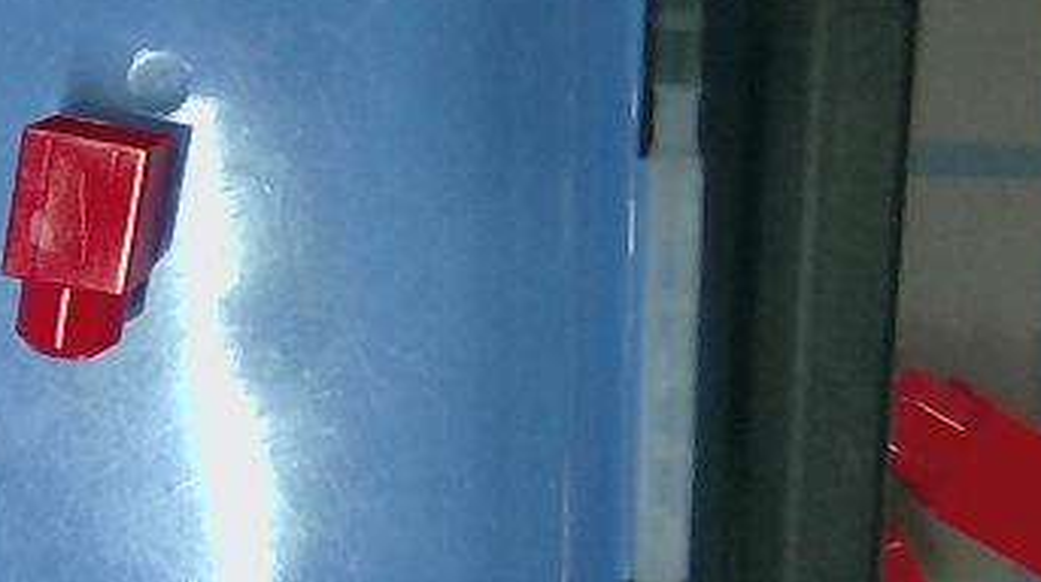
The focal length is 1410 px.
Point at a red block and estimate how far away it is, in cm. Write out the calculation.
Pixel: (1000, 477)
Opposite edges: (951, 525), (1016, 416)
Size in the image = √((1016 - 951)² + (525 - 416)²) = 127 px
Actual size ≈ 3.2 cm
Distance = focal length · actual size / size in the image = 1410 · 3.2 / 127 = 35.5 cm
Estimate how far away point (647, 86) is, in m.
0.212
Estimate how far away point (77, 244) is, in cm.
34.4
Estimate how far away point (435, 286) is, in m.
0.377
